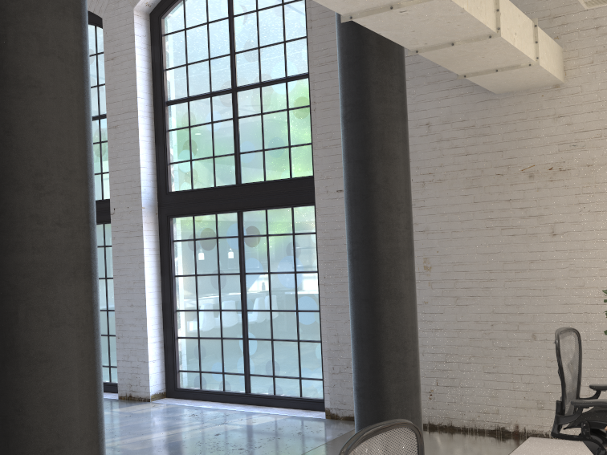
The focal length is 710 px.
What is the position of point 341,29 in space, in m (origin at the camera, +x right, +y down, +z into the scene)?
(0.30, -1.52, 5.49)

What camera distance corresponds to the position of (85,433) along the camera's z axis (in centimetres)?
284

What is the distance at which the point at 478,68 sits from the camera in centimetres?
530

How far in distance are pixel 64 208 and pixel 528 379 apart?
4530 mm

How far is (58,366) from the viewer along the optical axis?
9.10ft

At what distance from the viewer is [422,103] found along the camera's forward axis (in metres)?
6.62

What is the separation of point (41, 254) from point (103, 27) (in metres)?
6.96

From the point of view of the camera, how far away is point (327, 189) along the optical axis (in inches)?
283

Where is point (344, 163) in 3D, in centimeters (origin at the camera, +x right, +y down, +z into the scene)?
(32, -50, 552)

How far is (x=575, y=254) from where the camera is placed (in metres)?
5.84

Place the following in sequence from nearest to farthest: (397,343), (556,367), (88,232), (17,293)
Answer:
1. (17,293)
2. (88,232)
3. (397,343)
4. (556,367)

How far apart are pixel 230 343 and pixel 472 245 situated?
330 centimetres

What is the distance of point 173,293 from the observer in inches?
345

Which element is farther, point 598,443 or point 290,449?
point 290,449

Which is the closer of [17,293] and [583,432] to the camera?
[17,293]

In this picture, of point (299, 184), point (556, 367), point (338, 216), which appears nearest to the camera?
point (556, 367)

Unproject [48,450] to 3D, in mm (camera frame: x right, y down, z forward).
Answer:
(-963, 845, 2735)

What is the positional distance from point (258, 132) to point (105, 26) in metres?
2.59

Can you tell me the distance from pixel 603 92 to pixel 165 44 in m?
5.34

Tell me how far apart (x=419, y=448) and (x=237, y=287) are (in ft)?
19.1

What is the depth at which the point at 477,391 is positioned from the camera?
6.30 metres

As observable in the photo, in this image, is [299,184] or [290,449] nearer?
[290,449]

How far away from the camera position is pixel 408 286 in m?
5.35
